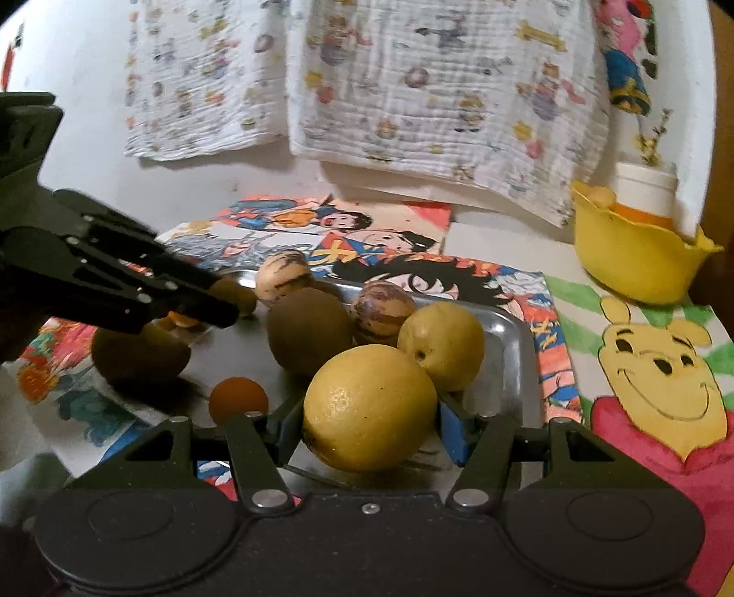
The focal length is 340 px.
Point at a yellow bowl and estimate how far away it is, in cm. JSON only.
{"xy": [643, 262], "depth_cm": 27.2}
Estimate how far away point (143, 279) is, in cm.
14.4
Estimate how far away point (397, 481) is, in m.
0.15
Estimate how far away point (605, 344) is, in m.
0.26
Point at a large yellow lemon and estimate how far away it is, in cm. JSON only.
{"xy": [370, 402], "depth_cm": 11.9}
